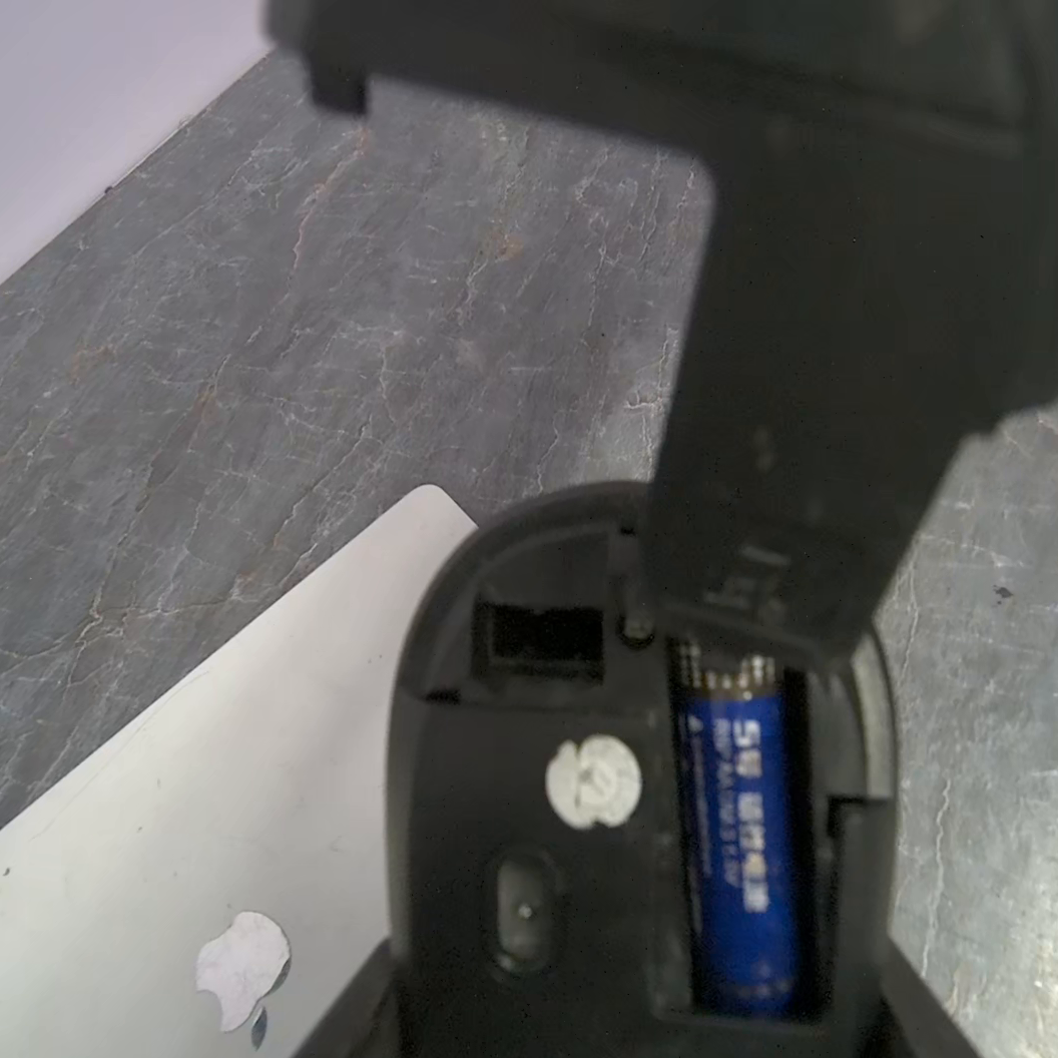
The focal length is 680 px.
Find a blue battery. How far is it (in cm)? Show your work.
Location: (743, 833)
Edges: (692, 834), (792, 828)
Span in pixels = sqrt((792 - 692)^2 + (834 - 828)^2) = 100 px
True span: about 1.0 cm
Depth = focal length * true span / span in pixels = 680 * 1.0 / 100 = 6.8 cm
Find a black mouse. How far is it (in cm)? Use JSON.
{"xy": [580, 833], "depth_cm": 6.9}
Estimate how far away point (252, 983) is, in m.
0.227
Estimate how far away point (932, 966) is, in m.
0.210
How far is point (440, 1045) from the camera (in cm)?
7.1
